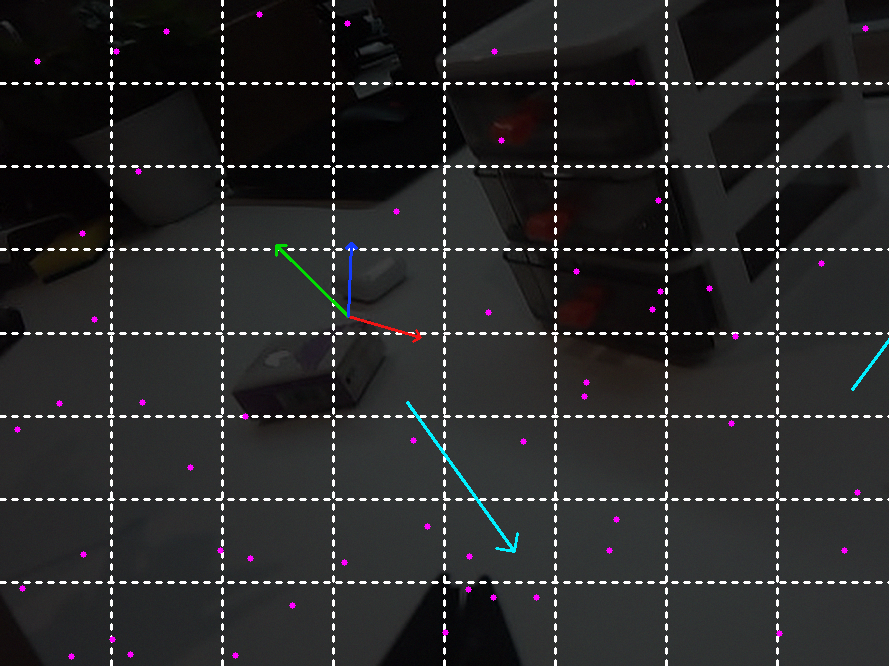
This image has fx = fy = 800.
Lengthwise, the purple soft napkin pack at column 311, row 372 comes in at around 3.6 inches.
